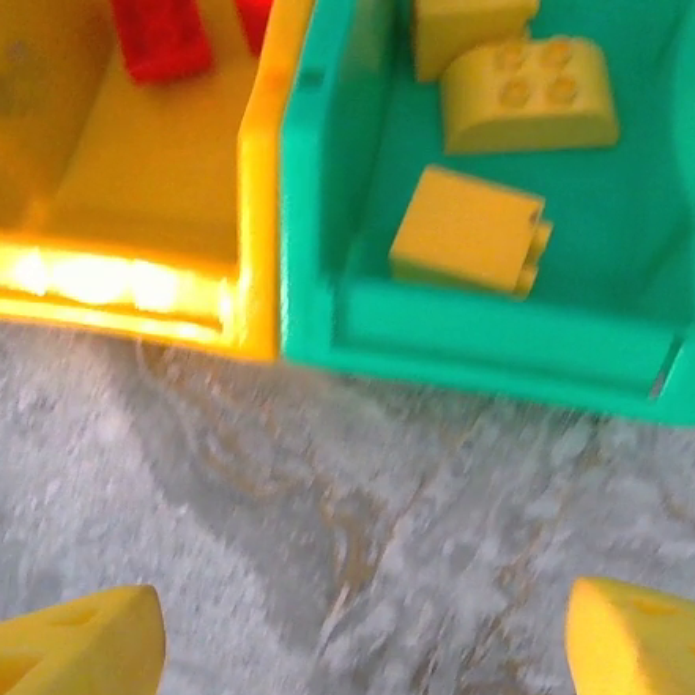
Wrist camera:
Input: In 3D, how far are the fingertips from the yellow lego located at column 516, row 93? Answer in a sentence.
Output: The Euclidean distance from the gripper fingertips to the yellow lego located at column 516, row 93 is 0.186 m.
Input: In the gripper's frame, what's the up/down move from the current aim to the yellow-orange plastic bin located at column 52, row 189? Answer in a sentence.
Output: In the gripper's frame, the yellow-orange plastic bin located at column 52, row 189 sits relative to its pointing line, up or down, at 0.038 m up.
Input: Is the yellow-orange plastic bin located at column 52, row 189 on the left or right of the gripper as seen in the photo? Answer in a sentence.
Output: Measured against the claw, the yellow-orange plastic bin located at column 52, row 189 lies left.
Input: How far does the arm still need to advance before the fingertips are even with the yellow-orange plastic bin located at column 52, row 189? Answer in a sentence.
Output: The axial distance from the jaws to the yellow-orange plastic bin located at column 52, row 189 is 0.174 m.
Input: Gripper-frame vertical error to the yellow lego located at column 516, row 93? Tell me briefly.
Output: The gripper should go 0.071 m up.
